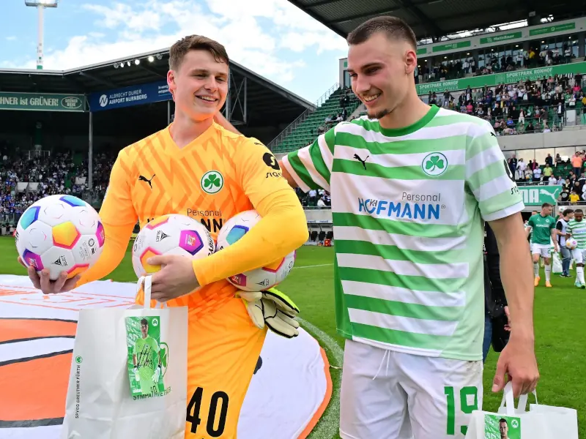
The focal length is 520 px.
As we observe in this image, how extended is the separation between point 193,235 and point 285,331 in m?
0.59

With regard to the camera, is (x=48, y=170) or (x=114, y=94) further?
(x=48, y=170)

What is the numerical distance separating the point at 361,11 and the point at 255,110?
418 inches

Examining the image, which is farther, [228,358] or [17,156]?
[17,156]

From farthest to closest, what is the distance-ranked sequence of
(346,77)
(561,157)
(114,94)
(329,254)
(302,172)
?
(346,77)
(114,94)
(561,157)
(329,254)
(302,172)

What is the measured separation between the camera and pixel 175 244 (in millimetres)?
2005

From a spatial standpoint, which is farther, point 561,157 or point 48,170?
point 48,170

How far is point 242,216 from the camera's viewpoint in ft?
6.96

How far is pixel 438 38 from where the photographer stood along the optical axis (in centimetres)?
3902

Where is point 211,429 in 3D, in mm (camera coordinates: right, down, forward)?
(-314, 811, 2016)

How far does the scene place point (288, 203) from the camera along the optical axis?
6.74 ft

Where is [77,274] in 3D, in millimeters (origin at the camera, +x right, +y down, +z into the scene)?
(-892, 226, 2181)

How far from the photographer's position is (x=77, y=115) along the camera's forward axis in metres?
41.2

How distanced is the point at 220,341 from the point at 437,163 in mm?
1114

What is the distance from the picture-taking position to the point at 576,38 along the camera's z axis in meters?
33.0

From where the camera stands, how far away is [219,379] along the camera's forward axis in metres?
2.07

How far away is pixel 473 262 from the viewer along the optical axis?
1.94 meters

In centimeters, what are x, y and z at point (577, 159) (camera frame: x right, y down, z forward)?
(1409, -299, 2547)

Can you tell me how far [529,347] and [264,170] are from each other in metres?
1.19

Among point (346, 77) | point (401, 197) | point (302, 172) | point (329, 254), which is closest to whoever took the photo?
point (401, 197)

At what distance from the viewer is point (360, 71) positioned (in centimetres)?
200

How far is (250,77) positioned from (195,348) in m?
30.7

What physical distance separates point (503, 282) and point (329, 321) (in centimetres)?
571
